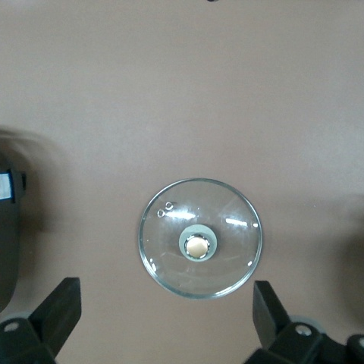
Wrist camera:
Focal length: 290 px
The lid located at (200,238) appears at a camera distance of 53 cm.
The spot at (217,254) appears at a camera distance of 58 cm.
The spot at (293,146) appears at a camera distance of 55 cm.
The spot at (13,148) appears at a camera distance of 60 cm.
The spot at (123,313) appears at a camera distance of 60 cm.
The spot at (314,328) appears at a camera distance of 11 cm.
From the lens, the spot at (313,112) is about 55 cm away.
In this image, the depth of the spot at (218,235) is roughly 57 cm.
